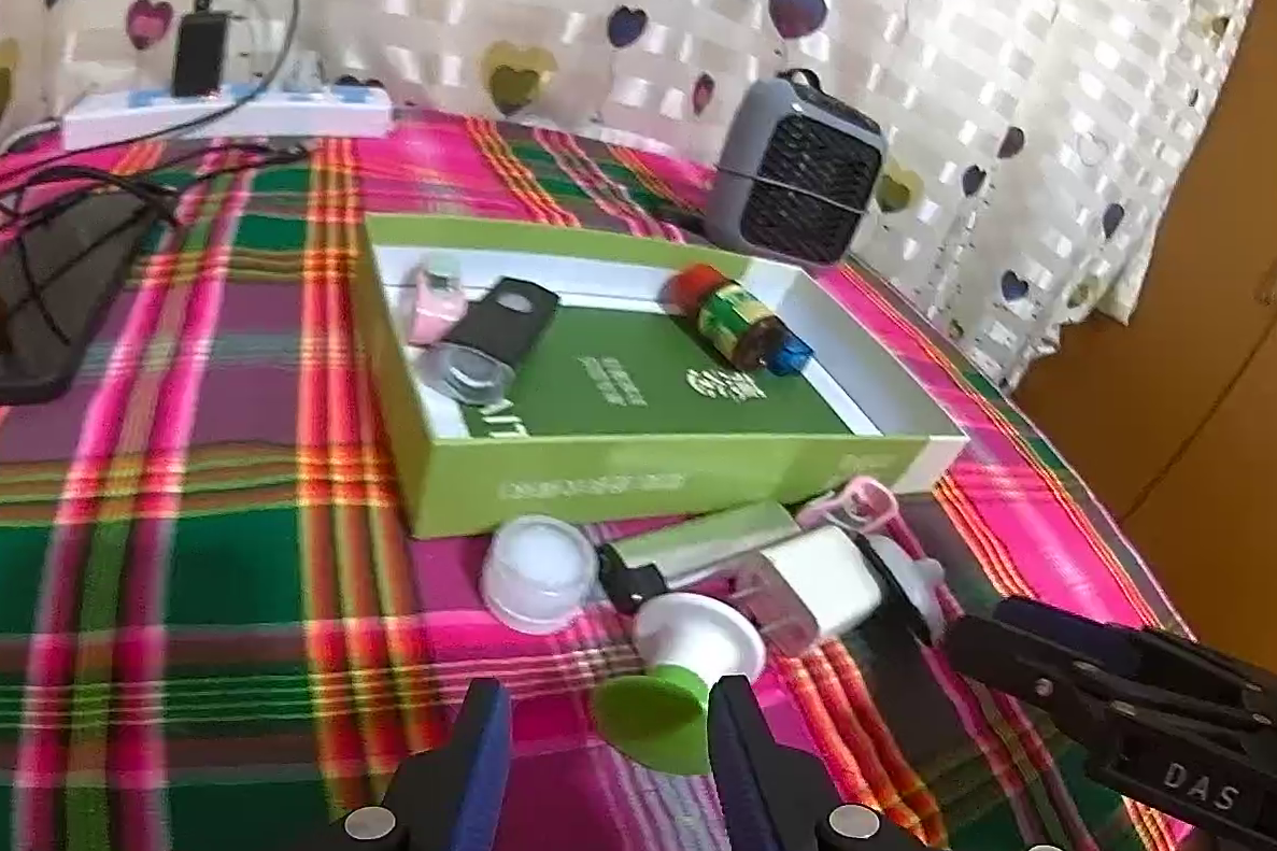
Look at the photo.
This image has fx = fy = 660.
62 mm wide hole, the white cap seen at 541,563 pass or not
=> yep
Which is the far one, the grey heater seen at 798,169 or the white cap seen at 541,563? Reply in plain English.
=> The grey heater is deeper.
